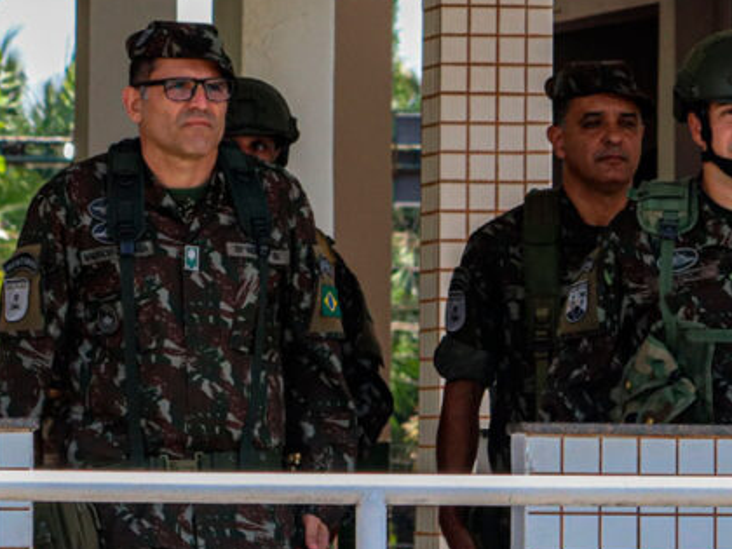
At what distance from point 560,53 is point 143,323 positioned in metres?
20.3

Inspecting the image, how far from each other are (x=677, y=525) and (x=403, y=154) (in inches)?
2115

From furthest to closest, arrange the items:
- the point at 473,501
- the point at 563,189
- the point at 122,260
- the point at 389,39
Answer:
the point at 389,39 → the point at 563,189 → the point at 122,260 → the point at 473,501

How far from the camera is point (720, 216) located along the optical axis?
10.6 metres

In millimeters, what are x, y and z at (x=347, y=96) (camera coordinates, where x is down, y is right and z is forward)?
(-890, -92, 26889)

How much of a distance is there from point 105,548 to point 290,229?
2.92ft

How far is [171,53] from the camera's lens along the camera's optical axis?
407 inches

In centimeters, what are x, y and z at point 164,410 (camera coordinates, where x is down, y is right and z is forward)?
(26, -39, 1035)

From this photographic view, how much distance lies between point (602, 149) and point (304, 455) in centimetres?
153

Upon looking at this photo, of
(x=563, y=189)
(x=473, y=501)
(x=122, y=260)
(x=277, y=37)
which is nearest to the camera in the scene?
(x=473, y=501)

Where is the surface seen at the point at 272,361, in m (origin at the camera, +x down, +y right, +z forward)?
(0.17, -0.18, 10.58)

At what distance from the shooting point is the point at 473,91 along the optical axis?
42.1 ft

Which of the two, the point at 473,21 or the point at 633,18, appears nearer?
the point at 473,21

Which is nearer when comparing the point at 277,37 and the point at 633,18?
the point at 277,37

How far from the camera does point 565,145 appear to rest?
12.1m

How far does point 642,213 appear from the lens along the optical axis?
34.8 feet

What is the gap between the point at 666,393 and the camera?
10.3 m

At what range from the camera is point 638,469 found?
9.78 m

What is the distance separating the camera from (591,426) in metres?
9.69

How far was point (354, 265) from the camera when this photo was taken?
26.5m

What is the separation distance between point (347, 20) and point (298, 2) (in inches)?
467

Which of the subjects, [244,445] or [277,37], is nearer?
[244,445]

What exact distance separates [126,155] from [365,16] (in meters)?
16.8
